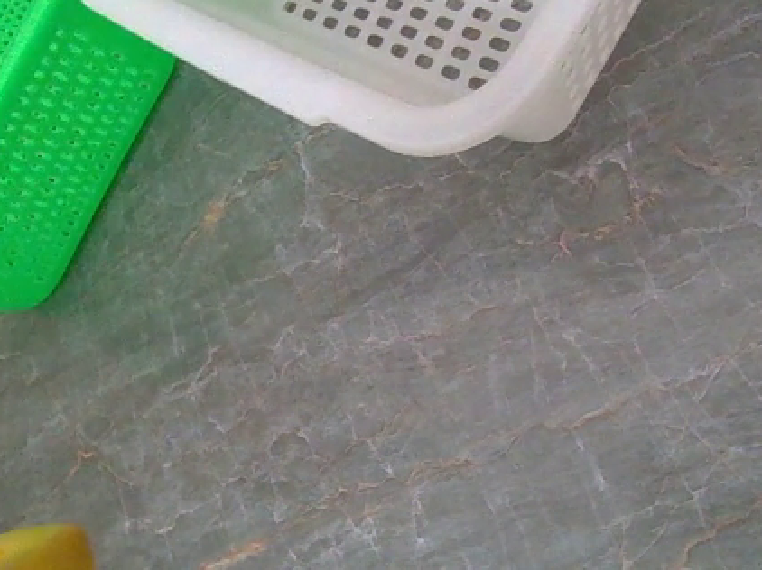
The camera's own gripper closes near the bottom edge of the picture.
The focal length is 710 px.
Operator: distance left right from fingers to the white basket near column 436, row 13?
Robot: Around 0.005 meters left.
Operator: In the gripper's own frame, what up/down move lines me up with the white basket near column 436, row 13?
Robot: Shift 0.049 meters up.
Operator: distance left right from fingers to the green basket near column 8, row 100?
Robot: Around 0.194 meters left.
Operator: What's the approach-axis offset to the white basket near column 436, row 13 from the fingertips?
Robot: Around 0.274 meters to go.
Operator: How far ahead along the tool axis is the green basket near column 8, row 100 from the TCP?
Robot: 0.248 meters ahead.
